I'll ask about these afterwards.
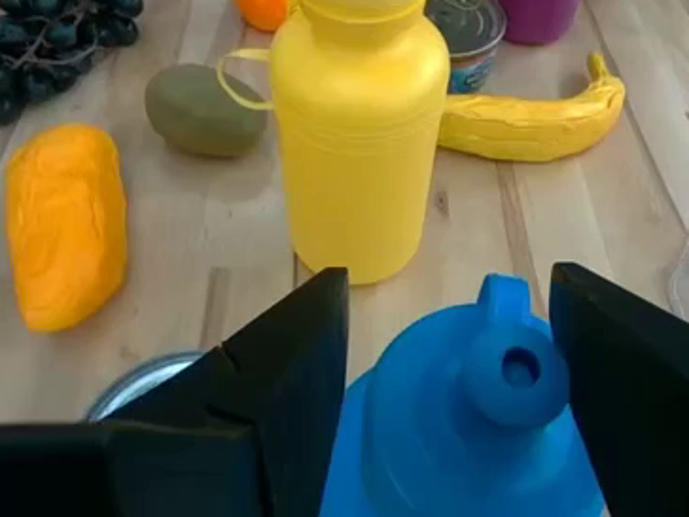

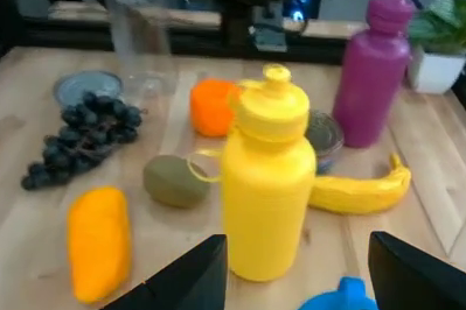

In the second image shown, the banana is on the right.
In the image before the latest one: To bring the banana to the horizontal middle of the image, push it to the left.
